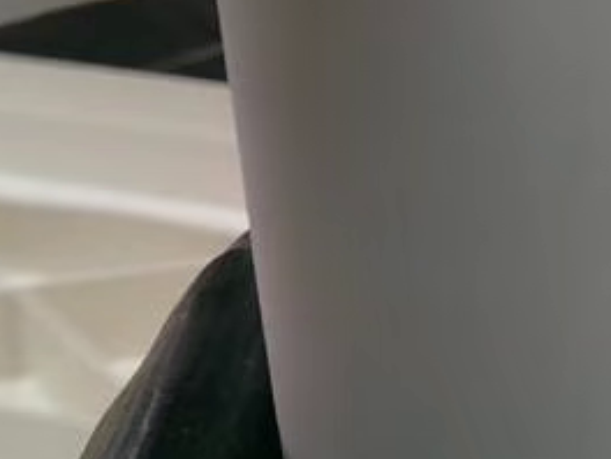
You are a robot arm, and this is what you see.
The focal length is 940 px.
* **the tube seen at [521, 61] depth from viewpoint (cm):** 5.1
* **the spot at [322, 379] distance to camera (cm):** 5.9
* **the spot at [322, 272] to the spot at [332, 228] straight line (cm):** 0.3
